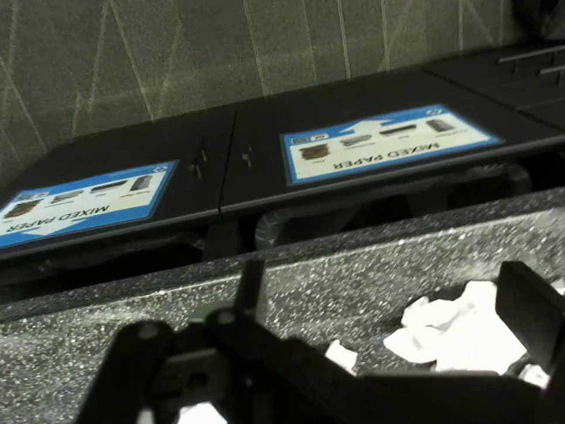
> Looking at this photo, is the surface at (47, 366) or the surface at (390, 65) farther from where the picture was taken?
The surface at (390, 65)
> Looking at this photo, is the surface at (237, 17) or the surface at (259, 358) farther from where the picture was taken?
The surface at (237, 17)
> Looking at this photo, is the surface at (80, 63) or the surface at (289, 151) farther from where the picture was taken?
The surface at (80, 63)
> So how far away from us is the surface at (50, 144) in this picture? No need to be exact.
47in
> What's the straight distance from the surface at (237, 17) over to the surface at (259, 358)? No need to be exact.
44in
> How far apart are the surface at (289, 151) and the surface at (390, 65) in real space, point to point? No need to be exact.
24in
